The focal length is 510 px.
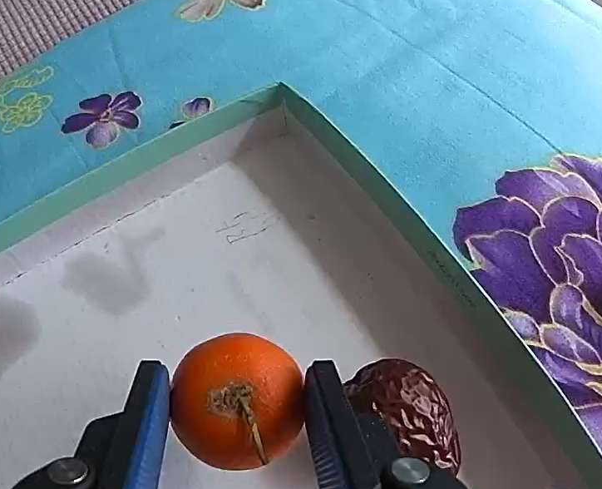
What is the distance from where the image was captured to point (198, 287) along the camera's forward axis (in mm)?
202

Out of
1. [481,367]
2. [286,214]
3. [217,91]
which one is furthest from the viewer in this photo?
[217,91]

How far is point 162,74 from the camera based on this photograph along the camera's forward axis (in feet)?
0.919

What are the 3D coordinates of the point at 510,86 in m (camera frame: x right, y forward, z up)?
(0.111, 0.241, 0.081)

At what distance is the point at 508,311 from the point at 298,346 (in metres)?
0.082

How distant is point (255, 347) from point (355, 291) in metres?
0.078

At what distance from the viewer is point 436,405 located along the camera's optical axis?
0.466 ft

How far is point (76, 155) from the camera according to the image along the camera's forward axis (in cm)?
25.2

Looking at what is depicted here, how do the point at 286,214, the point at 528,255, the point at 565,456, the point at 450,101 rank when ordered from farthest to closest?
the point at 450,101, the point at 286,214, the point at 528,255, the point at 565,456

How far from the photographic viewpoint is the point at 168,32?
0.302 m

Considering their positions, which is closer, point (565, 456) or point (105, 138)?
point (565, 456)

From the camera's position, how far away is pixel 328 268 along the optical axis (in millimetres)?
201

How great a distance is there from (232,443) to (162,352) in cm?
8.3

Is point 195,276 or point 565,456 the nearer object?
point 565,456

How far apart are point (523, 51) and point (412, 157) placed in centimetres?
10.9

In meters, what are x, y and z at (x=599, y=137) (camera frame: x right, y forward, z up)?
(0.150, 0.218, 0.052)

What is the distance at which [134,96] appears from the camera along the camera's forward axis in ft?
0.890

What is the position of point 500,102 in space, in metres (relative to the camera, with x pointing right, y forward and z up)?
(0.102, 0.236, 0.070)

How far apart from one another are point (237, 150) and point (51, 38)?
234 millimetres

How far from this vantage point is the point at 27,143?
0.859ft

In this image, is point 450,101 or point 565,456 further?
point 450,101

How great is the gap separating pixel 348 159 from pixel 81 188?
0.114m

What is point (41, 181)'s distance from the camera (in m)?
0.245
